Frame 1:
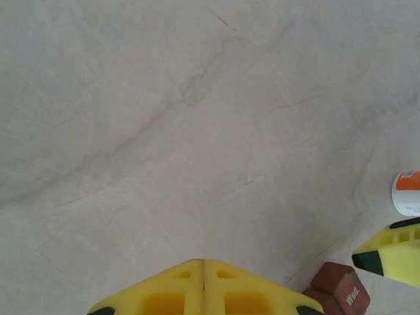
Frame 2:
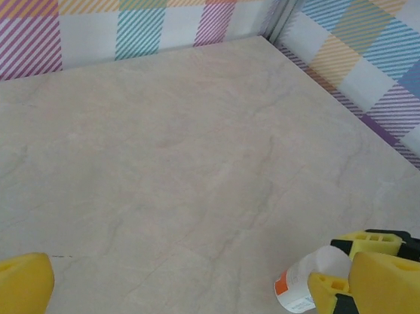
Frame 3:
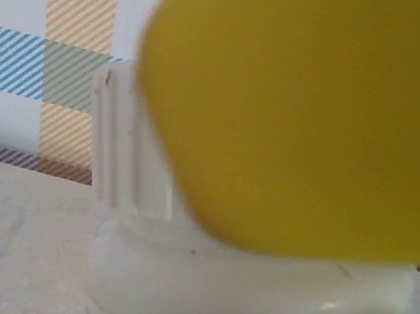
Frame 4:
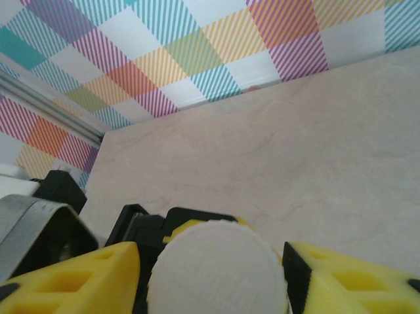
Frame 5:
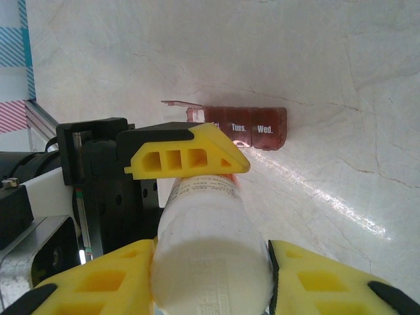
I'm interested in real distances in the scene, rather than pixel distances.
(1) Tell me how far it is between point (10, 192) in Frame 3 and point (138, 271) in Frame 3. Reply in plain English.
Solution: Roughly 56.5 cm.
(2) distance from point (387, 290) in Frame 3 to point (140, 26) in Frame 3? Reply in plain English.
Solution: Straight line: 59.0 cm.
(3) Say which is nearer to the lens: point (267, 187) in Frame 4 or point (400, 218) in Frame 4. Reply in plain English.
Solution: Point (400, 218) in Frame 4 sits closer.
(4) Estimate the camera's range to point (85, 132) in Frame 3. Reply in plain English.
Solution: Close to 66.5 cm.
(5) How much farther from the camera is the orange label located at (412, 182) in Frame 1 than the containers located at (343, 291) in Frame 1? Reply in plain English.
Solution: Around 6.7 cm, I think.
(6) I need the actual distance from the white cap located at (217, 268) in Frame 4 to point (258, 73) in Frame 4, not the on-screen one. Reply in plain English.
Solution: The distance is about 49.2 cm.
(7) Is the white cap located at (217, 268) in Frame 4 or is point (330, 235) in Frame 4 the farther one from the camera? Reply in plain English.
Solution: Point (330, 235) in Frame 4, I'd say.
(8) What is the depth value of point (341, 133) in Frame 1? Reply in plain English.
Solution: Approximately 26.0 cm.
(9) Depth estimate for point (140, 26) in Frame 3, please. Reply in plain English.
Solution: 60.1 cm or so.
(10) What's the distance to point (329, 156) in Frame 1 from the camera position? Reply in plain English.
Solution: It's roughly 24.9 cm from the lens.
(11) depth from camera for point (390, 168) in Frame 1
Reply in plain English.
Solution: Its depth is about 29.3 cm.
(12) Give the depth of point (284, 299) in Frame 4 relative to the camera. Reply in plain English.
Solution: Approximately 6.9 cm.
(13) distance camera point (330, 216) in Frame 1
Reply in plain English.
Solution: I'd say 24.4 cm.
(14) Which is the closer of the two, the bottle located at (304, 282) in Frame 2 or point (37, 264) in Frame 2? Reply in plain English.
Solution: The closer one is point (37, 264) in Frame 2.
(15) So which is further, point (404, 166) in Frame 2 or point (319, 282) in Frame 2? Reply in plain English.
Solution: The more distant is point (404, 166) in Frame 2.
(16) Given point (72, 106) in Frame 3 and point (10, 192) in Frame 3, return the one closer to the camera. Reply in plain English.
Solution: Point (10, 192) in Frame 3 is closer.
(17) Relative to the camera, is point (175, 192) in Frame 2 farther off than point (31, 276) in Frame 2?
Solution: Yes
